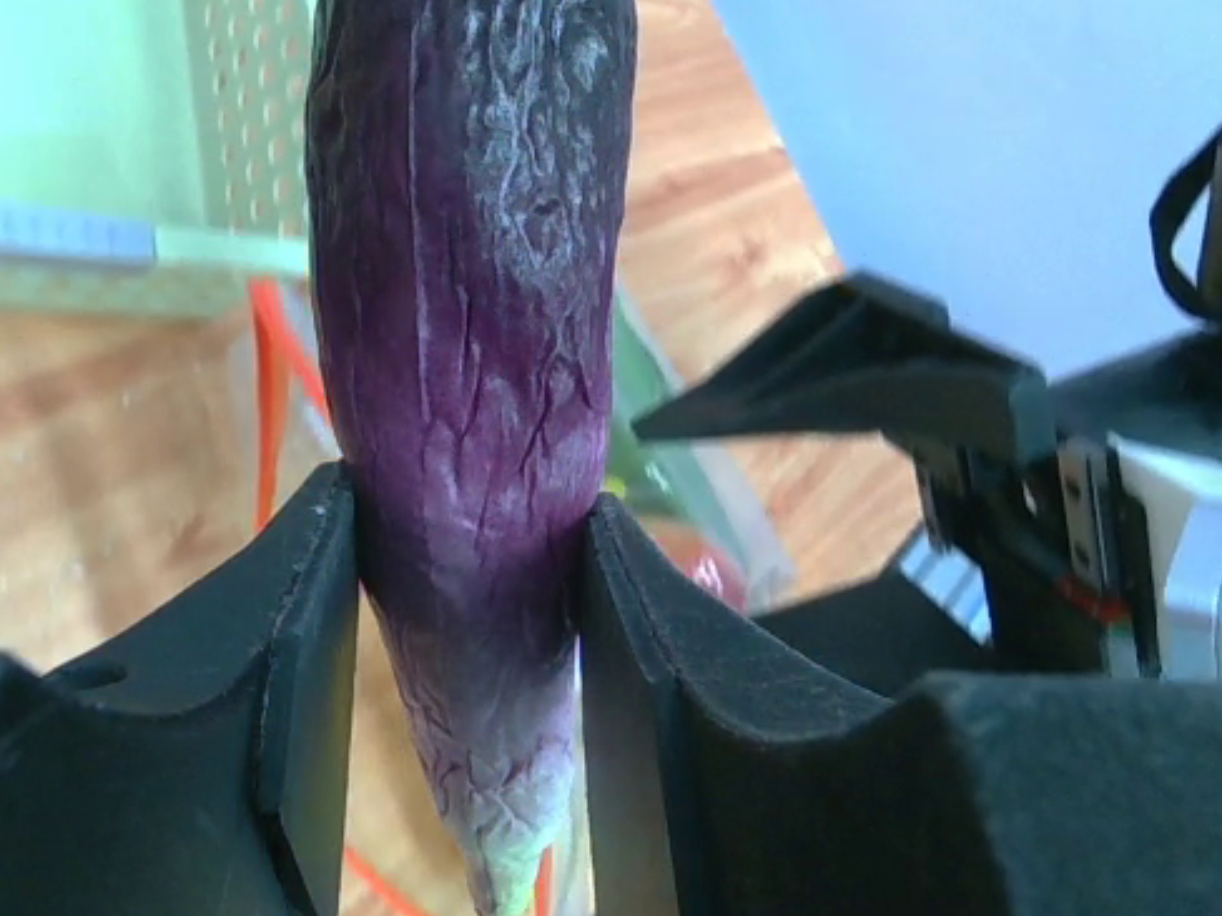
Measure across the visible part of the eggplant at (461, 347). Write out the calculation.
Actual size ≈ 3.8 cm
Opposite edges: (316, 337), (611, 359)
Apparent size = √((611 − 316)² + (359 − 337)²) = 296 px
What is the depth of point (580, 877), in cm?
37.9
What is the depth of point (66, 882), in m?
0.049
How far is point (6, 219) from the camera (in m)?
0.236
